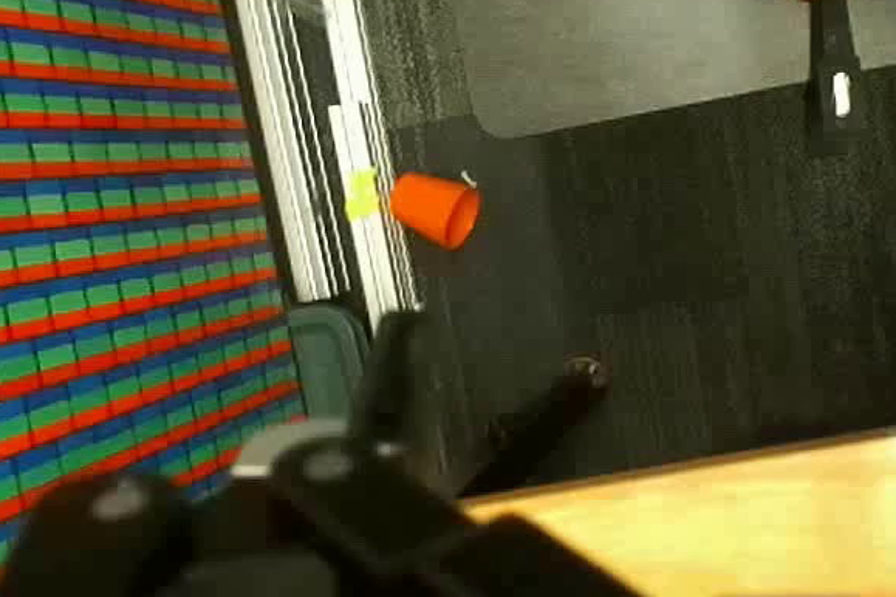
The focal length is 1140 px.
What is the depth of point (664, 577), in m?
0.599
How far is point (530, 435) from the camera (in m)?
1.333
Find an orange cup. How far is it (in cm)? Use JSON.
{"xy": [435, 212], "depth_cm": 139.2}
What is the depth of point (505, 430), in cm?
139.8
